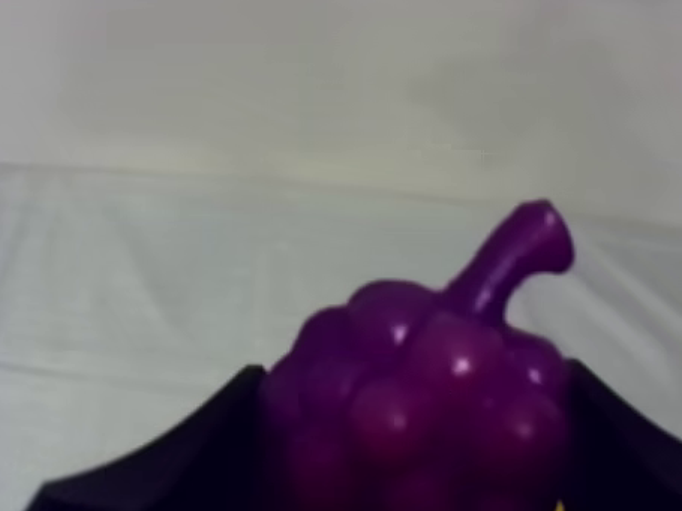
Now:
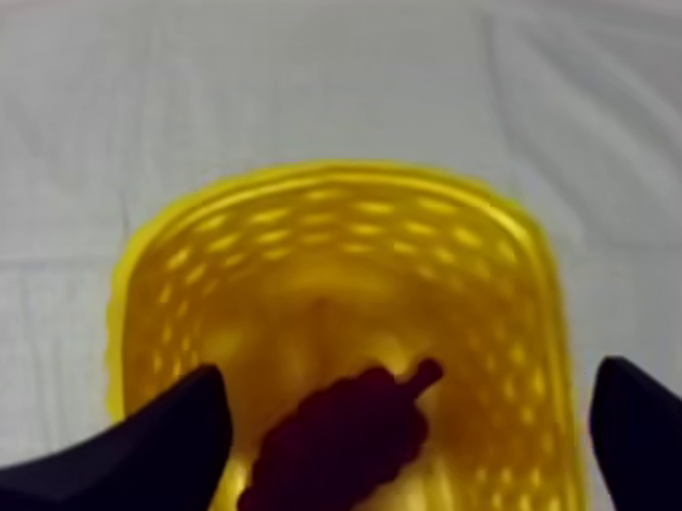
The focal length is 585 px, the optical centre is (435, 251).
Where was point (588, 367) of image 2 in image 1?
hidden
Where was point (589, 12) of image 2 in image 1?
[604, 221]
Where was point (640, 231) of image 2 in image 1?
[637, 397]
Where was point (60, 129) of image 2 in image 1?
[182, 277]
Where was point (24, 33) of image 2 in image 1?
[149, 189]
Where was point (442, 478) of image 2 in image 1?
out of view
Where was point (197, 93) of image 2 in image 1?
[298, 267]
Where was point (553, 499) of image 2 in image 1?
out of view
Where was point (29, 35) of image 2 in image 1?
[153, 191]
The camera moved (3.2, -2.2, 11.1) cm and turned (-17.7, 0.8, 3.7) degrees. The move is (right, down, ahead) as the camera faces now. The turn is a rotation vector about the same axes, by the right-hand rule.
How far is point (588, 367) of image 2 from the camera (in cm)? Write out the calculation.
Match in image 1: hidden, so can't triangulate
Estimated depth ≈ 35.4 cm
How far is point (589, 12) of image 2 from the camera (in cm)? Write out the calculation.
Match in image 1: (604, 221)
Lens distortion: too large to triangulate
Estimated depth ≈ 45.1 cm
